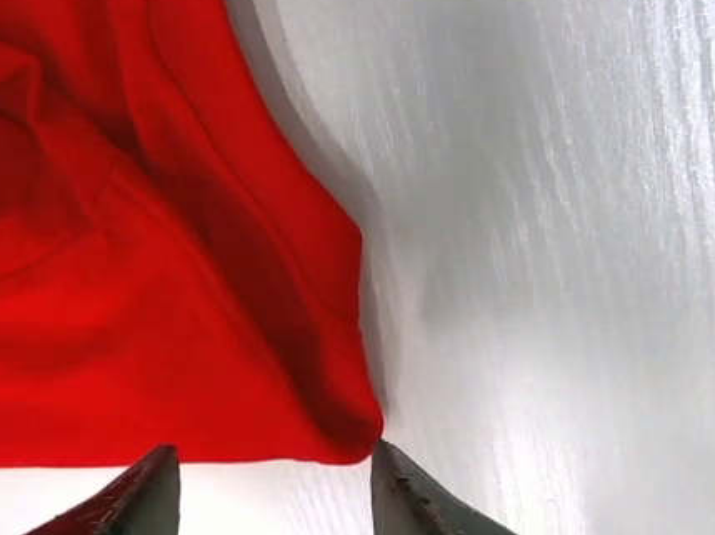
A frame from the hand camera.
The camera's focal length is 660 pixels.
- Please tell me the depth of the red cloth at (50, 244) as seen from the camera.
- 18.4 centimetres
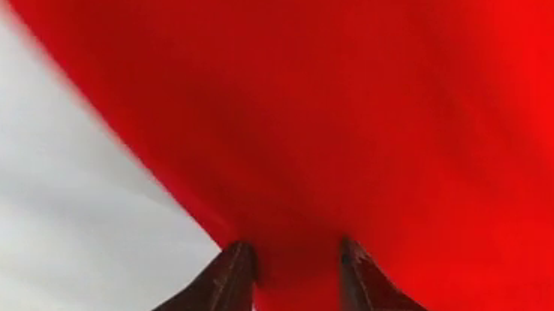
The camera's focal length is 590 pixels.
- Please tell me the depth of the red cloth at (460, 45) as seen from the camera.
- 12.5 centimetres
